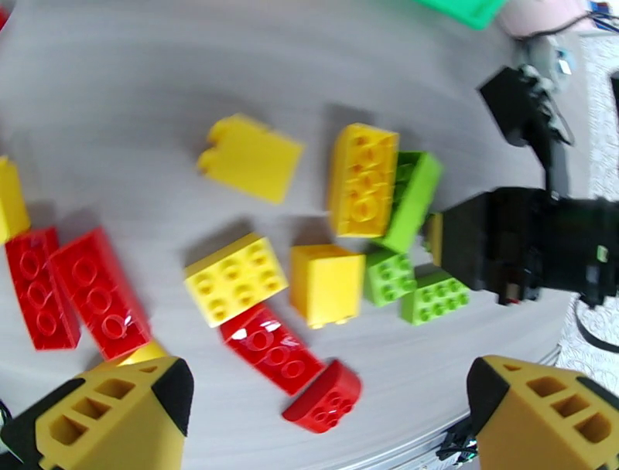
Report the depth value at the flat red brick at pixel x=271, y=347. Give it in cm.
17.9
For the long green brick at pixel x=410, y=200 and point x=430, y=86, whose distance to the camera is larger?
point x=430, y=86
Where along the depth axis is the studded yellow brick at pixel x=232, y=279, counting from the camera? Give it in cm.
16.3
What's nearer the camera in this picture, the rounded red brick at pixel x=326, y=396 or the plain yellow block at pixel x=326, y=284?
plain yellow block
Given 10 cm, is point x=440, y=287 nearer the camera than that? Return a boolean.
false
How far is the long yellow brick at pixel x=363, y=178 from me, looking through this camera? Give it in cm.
19.5
